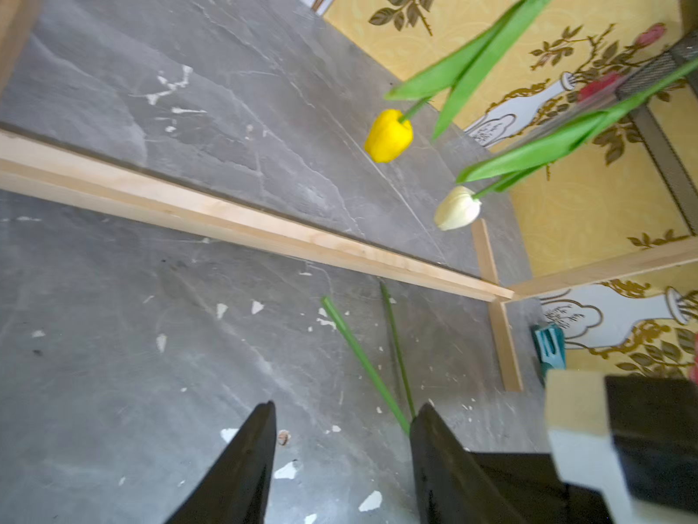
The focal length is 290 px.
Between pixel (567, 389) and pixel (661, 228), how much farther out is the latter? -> 47.3 cm
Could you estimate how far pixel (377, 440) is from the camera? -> 28.3 cm
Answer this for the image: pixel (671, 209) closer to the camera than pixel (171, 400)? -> Nope
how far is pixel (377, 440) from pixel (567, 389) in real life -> 20.2 cm
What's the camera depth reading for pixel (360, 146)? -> 40.4 cm
